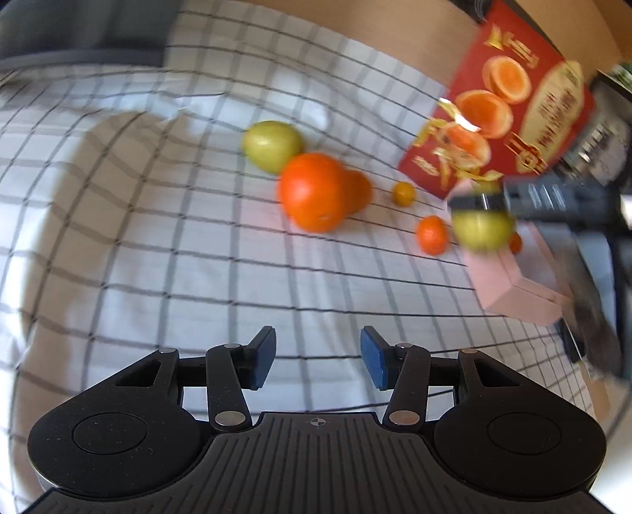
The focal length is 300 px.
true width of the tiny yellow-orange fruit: 3.3 centimeters.
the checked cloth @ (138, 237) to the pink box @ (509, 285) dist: 37.4 centimeters.
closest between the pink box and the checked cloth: The checked cloth.
